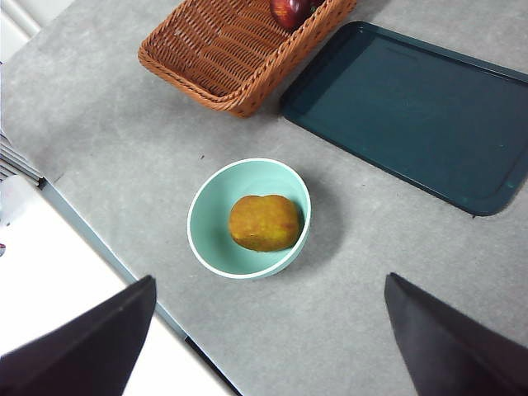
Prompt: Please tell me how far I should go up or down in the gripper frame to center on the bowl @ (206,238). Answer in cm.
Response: Down by 9.6 cm.

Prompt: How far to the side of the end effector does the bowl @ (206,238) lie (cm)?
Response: Left by 6.2 cm.

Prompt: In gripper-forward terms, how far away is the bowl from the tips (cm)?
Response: 21.7 cm.

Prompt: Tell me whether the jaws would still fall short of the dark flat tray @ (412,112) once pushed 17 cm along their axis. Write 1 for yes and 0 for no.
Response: 1

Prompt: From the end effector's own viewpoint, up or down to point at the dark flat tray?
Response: Up.

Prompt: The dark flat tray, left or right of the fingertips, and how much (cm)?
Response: Right by 15.1 cm.

